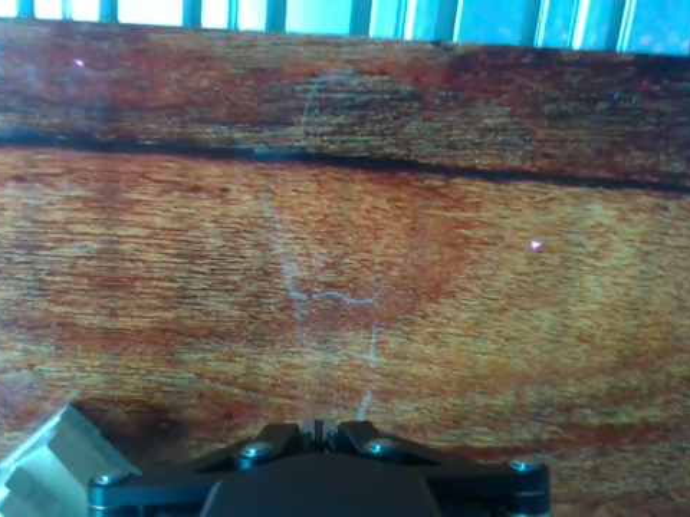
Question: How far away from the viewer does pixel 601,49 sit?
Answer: 12.2 inches

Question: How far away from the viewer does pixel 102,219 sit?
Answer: 13.2 inches

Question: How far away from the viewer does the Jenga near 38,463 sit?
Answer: 12.1 inches

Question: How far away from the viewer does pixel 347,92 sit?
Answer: 12.4 inches

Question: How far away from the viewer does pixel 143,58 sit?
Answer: 12.3 inches

